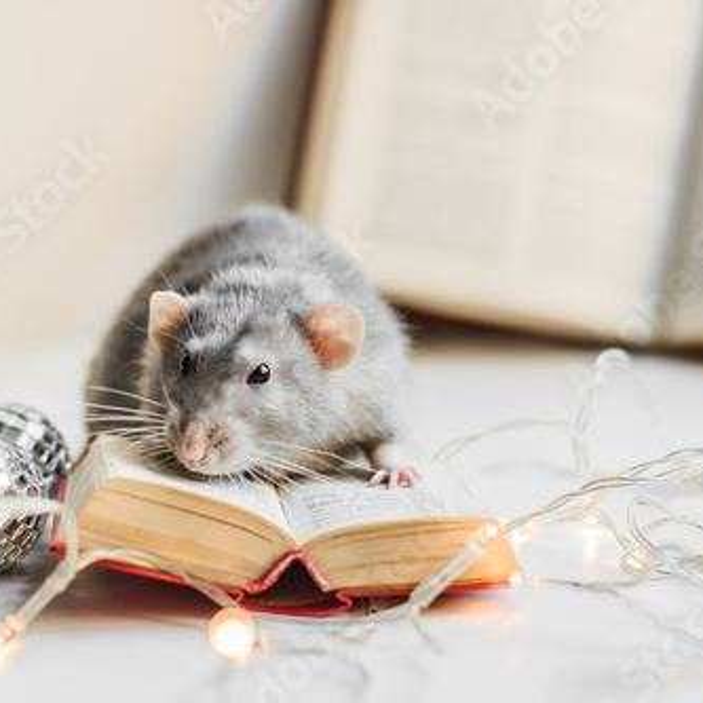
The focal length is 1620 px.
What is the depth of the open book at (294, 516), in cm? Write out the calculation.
Edges: (63, 498), (519, 568)
Real size ≈ 10.4 cm
Apparent size = sqrt((519 - 63)^2 + (568 - 498)^2) = 461 px
Distance = focal length * real size / apparent size = 1620 * 10.4 / 461 = 36.5 cm
